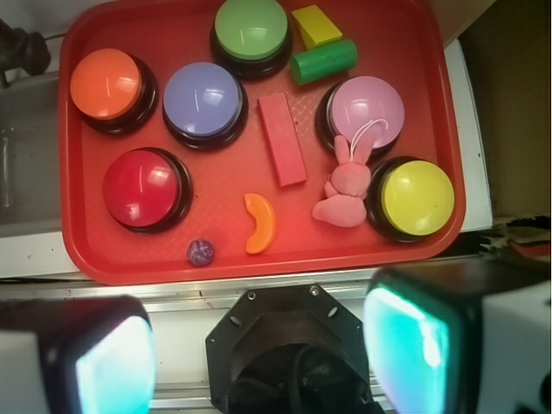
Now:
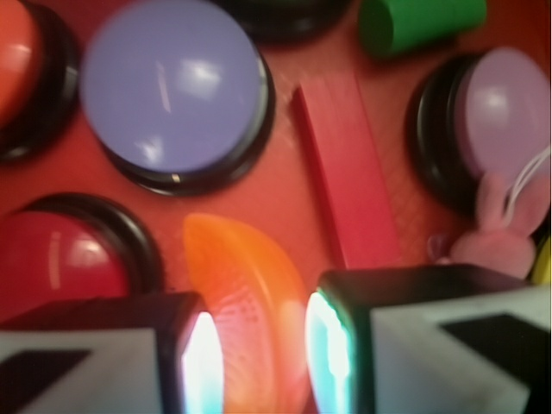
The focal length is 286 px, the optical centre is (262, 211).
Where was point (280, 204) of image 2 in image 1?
[251, 156]
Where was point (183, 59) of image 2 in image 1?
[206, 88]
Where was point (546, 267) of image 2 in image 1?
[385, 184]
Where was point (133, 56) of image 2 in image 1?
[185, 87]
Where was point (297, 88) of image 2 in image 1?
[258, 100]
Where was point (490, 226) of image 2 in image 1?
[342, 160]
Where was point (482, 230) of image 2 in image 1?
[340, 162]
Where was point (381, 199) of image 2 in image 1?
[297, 151]
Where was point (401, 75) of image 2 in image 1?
[313, 93]
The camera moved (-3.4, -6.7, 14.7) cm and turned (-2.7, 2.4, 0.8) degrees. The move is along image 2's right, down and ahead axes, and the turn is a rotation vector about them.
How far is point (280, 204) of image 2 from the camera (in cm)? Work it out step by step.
Same point in image 1: (251, 156)
Lens distortion: small
With the camera's turn undone = (251, 156) rotated by (2.7, -2.4, -0.8) degrees = (238, 142)
Disparity in y = 142 - 204 = -62 px
Pixels from centre = 142 - 211 = -69 px
Depth = (focal length × move down - pixels from centre × move ahead) / disparity = (286 × (-6.7) - (-69) × 14.7) / (-62) = (-1916.2 - (-1014.3)) / (-62) = -901.9 / (-62) = 14.5 cm
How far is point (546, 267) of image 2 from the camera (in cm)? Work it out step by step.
Same point in image 1: (385, 184)
Lens distortion: too large to triangulate
Depth by eye ≈ 12.4 cm
